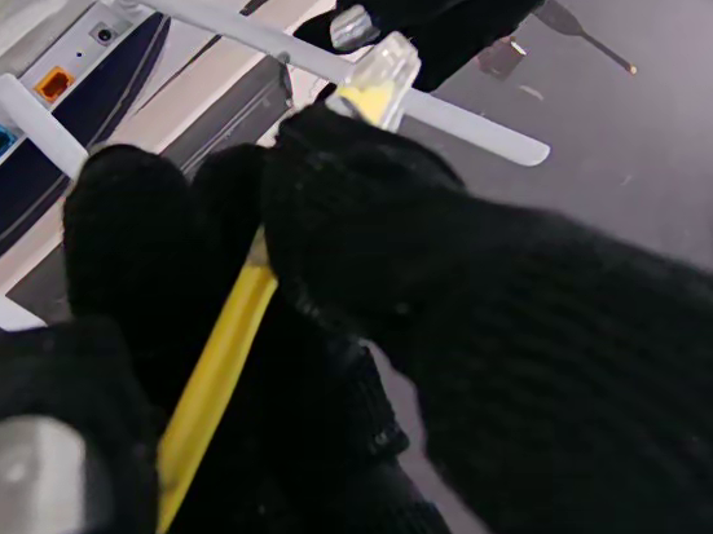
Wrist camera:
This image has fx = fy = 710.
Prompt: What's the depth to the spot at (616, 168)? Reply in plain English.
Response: 739 millimeters or so.

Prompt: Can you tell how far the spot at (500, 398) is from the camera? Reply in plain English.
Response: Looks like 58 millimeters.

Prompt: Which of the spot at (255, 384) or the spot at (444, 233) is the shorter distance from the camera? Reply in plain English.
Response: The spot at (444, 233).

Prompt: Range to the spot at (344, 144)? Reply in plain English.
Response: 81 millimeters or so.

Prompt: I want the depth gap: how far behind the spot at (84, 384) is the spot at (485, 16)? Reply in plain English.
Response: By about 217 millimeters.

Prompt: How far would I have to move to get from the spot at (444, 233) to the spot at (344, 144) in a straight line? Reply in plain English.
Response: My estimate is 20 millimeters.

